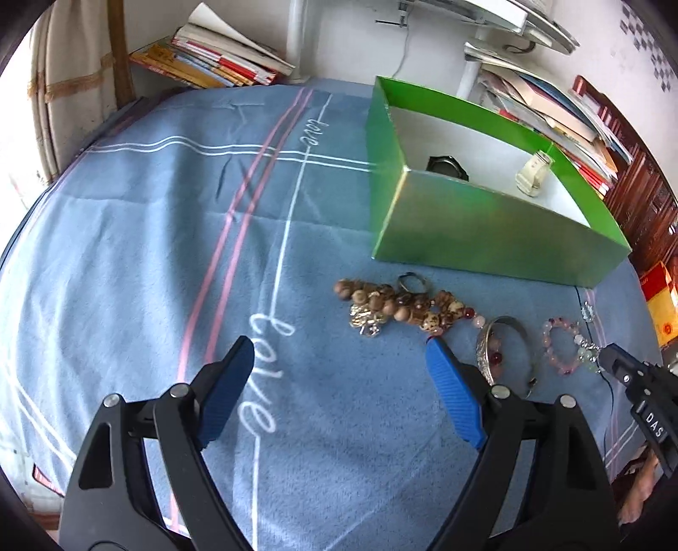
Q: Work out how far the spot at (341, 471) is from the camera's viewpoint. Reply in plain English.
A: It's about 9.9 centimetres away.
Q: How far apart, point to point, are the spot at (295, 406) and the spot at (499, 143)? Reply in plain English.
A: Straight line: 36.5 centimetres.
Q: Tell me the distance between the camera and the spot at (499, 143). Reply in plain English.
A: I'd estimate 26.8 centimetres.
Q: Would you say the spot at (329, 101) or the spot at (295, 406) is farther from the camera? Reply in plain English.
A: The spot at (329, 101) is farther.
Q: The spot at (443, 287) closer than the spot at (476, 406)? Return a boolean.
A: False
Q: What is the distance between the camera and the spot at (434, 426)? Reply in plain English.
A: The camera is 11.6 centimetres from the spot at (434, 426).
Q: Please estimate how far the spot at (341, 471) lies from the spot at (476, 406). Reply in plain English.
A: I get 7.7 centimetres.
